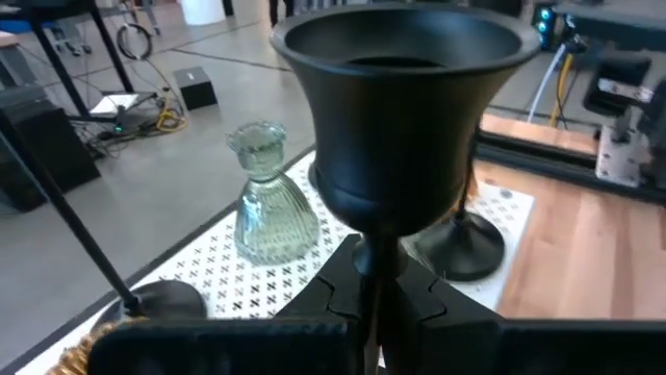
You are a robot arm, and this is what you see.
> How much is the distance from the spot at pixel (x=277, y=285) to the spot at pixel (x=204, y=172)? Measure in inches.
82 in.
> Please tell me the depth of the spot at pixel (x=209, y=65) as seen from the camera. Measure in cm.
386 cm.
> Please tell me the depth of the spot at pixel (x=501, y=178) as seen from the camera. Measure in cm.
53 cm.
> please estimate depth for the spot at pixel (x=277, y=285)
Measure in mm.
241 mm.
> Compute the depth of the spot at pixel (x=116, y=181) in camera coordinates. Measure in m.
2.14 m.
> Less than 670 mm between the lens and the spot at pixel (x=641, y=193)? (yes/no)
Yes.
